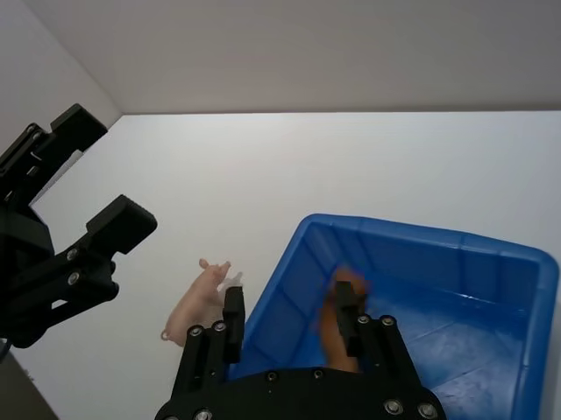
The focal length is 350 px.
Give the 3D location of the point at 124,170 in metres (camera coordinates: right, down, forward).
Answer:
(-0.297, -0.078, 0.662)

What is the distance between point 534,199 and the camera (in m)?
0.300

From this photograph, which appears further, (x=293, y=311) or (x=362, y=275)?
(x=362, y=275)

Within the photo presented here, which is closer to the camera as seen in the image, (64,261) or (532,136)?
(64,261)

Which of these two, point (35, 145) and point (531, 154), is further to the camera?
point (531, 154)

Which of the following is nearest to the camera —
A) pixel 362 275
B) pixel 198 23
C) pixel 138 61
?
pixel 362 275

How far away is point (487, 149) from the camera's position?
35.2 cm

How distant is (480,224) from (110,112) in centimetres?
81.0

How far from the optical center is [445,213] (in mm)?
331

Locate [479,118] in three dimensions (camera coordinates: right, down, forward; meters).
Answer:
(0.224, -0.103, 0.381)

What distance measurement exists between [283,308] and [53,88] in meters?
0.726

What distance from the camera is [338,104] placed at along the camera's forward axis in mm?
508

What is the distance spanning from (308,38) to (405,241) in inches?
12.58

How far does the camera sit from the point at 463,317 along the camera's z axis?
262 mm

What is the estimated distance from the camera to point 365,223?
271 millimetres

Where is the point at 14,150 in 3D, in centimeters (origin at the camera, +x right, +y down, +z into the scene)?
(-12.8, -2.9, 16.5)

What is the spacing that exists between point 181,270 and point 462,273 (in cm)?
31.8

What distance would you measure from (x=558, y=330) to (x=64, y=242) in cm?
68.8

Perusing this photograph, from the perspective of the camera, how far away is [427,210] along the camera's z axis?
34.2cm

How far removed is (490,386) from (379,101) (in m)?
0.356

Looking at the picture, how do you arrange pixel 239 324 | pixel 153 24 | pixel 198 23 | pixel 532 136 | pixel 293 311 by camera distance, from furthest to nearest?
pixel 153 24 > pixel 198 23 > pixel 532 136 > pixel 293 311 > pixel 239 324

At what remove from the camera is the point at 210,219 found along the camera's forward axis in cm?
47.3

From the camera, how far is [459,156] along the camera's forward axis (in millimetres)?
362
